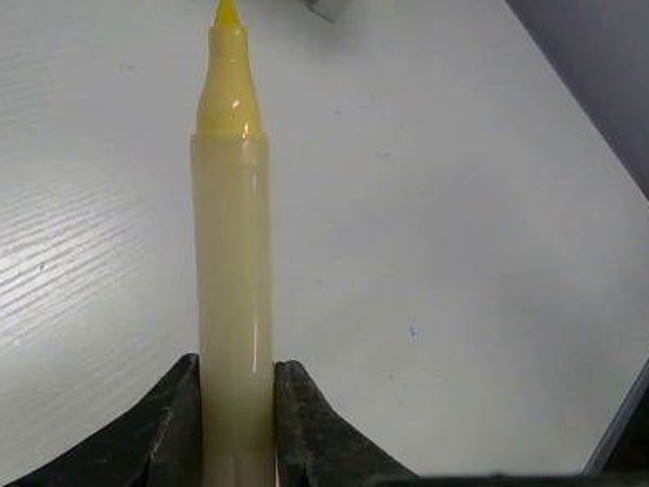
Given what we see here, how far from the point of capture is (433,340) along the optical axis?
0.38 metres

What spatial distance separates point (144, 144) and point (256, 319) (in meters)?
0.23

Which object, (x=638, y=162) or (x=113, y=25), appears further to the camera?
(x=638, y=162)

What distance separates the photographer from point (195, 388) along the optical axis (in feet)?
0.38

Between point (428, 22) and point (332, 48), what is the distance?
0.419 ft

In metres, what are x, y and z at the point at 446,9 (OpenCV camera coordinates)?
(0.101, -0.196, 0.572)

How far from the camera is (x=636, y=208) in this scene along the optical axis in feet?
2.01

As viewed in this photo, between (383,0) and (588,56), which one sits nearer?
(383,0)

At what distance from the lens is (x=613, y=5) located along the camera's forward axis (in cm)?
66.9

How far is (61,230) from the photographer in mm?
278

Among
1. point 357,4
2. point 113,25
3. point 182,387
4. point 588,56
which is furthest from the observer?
point 588,56

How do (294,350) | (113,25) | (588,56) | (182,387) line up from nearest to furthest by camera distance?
1. (182,387)
2. (294,350)
3. (113,25)
4. (588,56)

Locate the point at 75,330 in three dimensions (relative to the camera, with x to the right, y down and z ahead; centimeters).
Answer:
(-10.4, 3.7, 26.1)

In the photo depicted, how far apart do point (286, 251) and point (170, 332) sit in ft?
0.28

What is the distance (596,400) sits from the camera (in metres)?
0.45

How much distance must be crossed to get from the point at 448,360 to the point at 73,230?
8.79 inches

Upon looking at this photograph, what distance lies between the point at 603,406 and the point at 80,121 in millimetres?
381

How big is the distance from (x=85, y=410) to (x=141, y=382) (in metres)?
0.03

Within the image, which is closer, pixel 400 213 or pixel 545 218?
pixel 400 213

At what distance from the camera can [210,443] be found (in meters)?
0.10

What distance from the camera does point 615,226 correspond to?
1.889 feet

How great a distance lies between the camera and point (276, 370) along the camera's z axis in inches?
5.18

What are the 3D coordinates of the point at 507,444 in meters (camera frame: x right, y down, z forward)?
(0.107, 0.119, 0.380)
